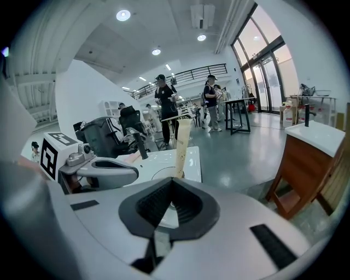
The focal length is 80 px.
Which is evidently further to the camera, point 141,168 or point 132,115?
point 132,115

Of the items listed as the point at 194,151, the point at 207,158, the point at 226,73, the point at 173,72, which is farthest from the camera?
the point at 173,72

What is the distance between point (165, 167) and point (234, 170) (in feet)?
2.880

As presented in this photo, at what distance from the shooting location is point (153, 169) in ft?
1.315

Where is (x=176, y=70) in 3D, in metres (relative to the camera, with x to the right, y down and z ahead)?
(0.208, -5.018, 5.160)

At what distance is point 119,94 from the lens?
3001 mm

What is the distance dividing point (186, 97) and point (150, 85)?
3087mm

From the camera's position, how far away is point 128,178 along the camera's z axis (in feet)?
0.410

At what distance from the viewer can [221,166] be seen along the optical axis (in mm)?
937

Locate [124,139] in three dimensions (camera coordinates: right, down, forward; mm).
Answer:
(-970, 30, 1496)

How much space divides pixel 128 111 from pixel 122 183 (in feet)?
6.091

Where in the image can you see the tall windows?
(266, 68)

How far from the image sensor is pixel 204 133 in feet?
7.403

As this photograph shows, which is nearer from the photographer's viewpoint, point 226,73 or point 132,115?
point 132,115

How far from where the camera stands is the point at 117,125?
1.636 metres

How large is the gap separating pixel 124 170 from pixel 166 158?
35.2 centimetres

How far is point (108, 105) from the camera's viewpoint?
2392 millimetres

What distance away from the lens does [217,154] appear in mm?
1191
